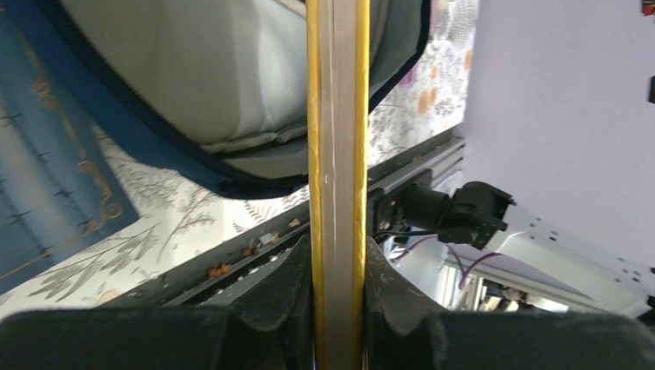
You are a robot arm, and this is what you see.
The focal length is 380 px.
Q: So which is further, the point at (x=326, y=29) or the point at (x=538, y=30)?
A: the point at (x=538, y=30)
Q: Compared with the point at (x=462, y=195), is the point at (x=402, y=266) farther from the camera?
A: yes
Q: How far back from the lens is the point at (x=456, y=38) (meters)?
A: 0.642m
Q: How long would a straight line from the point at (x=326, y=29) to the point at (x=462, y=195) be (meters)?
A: 0.481m
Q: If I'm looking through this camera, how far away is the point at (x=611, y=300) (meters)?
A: 0.451m
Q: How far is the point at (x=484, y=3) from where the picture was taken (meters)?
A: 0.710m
